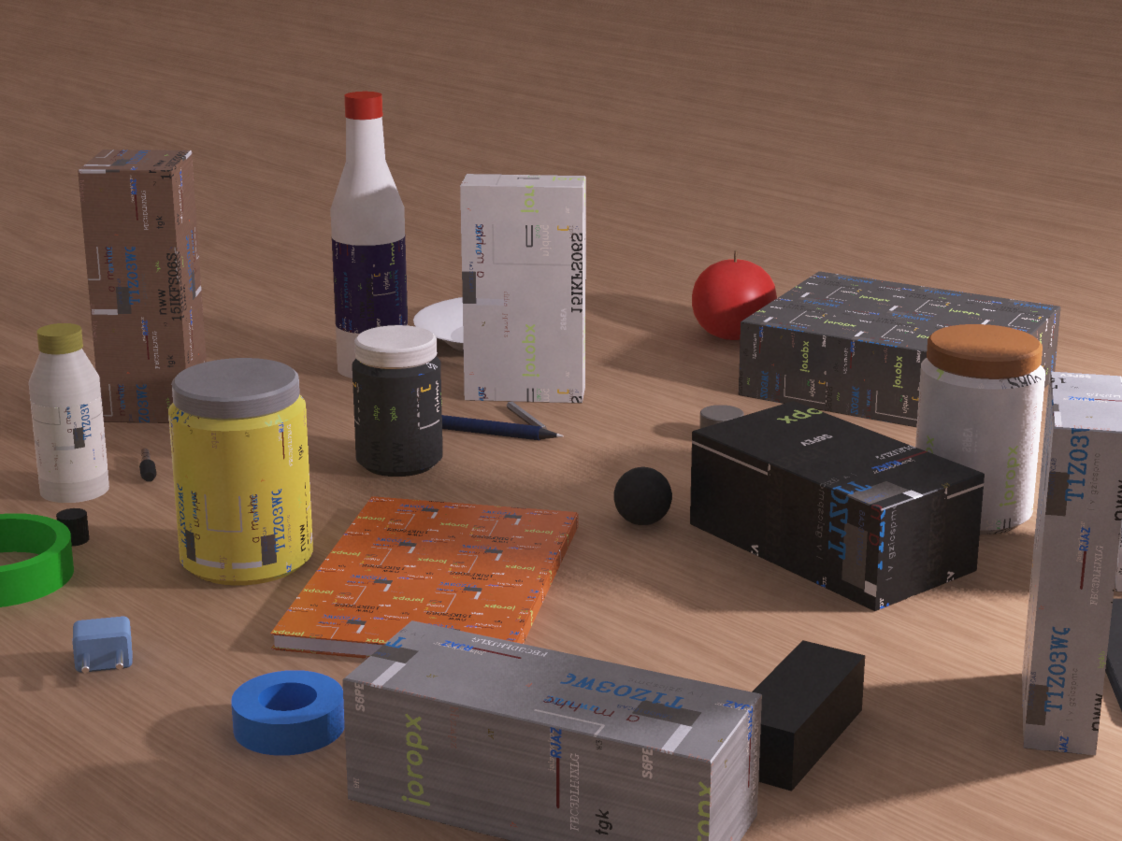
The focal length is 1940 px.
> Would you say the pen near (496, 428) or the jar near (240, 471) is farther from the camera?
pen
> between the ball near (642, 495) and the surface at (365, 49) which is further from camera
surface at (365, 49)
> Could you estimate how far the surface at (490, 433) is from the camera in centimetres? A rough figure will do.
148
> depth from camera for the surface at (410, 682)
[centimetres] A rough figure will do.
97
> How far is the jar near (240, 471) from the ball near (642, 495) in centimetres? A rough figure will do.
27
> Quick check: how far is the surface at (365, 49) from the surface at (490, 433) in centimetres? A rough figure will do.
172
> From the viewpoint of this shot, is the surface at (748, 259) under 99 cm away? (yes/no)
No
